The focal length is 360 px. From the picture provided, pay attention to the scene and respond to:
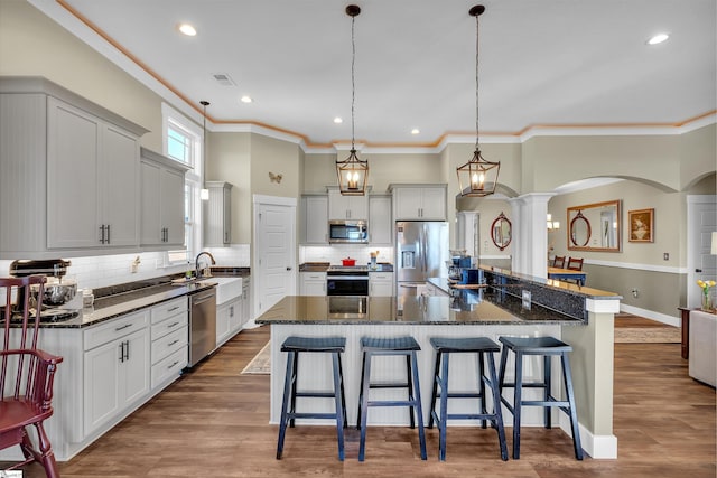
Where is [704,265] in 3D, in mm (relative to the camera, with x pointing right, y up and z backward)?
(5415, -421, -5562)

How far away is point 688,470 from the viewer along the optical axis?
7.22ft

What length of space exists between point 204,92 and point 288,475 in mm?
4292

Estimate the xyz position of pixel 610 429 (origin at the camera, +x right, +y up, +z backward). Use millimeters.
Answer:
(1645, -1246, -2322)

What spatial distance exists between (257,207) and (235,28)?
9.41 ft

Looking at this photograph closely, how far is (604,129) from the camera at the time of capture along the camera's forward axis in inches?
218

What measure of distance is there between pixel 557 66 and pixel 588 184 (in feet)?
17.0

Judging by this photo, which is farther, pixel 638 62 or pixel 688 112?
pixel 688 112

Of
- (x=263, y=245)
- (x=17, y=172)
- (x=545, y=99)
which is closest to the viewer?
(x=17, y=172)

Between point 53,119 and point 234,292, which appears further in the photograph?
point 234,292

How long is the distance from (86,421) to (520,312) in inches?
118

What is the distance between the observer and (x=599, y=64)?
371 centimetres

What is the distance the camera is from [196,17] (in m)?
2.97

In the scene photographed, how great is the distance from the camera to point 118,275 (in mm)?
3516

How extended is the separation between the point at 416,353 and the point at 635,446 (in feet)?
5.36

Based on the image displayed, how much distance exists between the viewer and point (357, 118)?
17.3 feet

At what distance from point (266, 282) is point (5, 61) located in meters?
3.91

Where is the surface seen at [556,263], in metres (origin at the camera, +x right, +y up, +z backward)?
(4.35, -0.54, -7.82)

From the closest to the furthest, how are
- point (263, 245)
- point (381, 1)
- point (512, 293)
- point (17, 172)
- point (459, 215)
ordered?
point (17, 172) → point (381, 1) → point (512, 293) → point (263, 245) → point (459, 215)

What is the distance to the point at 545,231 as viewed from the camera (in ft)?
18.6

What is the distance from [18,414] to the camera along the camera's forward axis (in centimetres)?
178

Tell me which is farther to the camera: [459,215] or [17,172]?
[459,215]

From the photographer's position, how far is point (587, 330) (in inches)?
93.4
